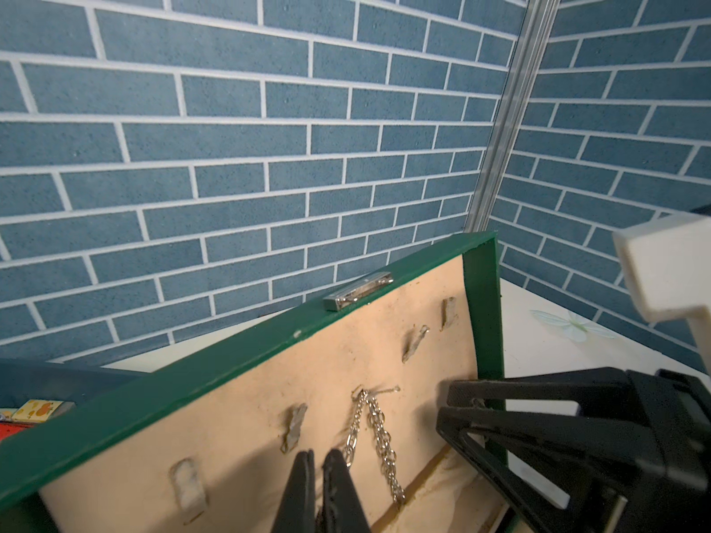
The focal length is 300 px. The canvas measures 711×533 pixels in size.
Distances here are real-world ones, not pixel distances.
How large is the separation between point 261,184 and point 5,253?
25.7cm

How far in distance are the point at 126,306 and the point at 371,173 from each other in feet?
1.245

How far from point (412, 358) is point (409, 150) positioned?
421mm

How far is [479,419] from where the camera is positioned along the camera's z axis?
0.157 meters

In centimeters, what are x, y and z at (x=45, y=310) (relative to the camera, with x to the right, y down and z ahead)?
(-32.6, 4.2, 27.3)

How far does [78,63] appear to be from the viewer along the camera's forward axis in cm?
23.4

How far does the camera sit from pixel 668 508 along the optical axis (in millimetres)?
108

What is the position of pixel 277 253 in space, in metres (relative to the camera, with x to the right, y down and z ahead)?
(-0.118, -0.016, 0.430)

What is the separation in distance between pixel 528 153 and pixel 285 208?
477mm

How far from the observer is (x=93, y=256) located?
285mm

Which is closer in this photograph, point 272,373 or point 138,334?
point 272,373

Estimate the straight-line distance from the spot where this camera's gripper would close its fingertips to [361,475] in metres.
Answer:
0.052

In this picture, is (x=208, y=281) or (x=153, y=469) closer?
(x=153, y=469)

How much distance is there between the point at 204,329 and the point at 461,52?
1.803 ft

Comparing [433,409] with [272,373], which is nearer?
[272,373]

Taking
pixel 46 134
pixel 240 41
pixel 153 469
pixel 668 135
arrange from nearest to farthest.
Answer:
pixel 153 469 < pixel 46 134 < pixel 240 41 < pixel 668 135

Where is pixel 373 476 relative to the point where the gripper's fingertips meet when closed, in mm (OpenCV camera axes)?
(19, 36, 45)

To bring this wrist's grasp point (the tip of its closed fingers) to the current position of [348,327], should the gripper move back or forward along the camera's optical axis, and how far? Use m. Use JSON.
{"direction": "forward", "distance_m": 0.035}

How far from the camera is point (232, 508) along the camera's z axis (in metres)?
0.087

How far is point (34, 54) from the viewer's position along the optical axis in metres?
0.216

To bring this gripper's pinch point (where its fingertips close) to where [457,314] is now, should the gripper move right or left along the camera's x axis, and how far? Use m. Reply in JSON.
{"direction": "right", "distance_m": 0.070}

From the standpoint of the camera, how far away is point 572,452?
0.135 m

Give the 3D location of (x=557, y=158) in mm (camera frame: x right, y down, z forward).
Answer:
(344, -173, 579)

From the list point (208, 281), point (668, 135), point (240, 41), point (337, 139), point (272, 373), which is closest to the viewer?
point (272, 373)

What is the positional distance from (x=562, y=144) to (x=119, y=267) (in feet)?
2.274

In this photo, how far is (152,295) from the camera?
339mm

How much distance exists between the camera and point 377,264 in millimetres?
575
